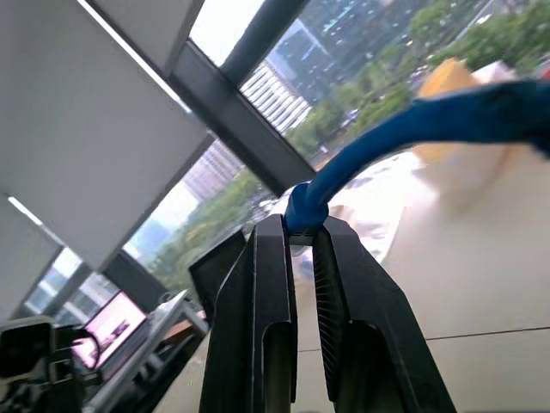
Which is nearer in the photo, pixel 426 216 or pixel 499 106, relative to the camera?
pixel 499 106

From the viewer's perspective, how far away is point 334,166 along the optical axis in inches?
2.93

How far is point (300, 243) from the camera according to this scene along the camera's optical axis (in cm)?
9.2

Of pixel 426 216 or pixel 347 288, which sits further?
pixel 426 216

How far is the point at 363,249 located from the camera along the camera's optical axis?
0.076 meters

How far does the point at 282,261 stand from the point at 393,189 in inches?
19.41

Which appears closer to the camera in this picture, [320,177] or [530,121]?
[530,121]

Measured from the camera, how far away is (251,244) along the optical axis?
0.265 feet

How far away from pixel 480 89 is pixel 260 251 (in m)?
0.052

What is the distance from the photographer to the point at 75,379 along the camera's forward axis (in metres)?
0.241

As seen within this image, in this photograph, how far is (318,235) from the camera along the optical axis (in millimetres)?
87

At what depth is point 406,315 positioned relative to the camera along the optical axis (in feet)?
0.207

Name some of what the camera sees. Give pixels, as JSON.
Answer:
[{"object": "blue Ethernet cable", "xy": [302, 207]}]

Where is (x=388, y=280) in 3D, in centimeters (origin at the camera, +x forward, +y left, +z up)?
(6.9, -2.4, -1.5)

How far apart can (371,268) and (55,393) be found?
0.256 meters

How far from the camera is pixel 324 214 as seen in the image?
0.085 metres

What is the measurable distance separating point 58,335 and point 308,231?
0.294 m

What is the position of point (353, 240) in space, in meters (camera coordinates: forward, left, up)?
(0.080, -0.019, -0.008)
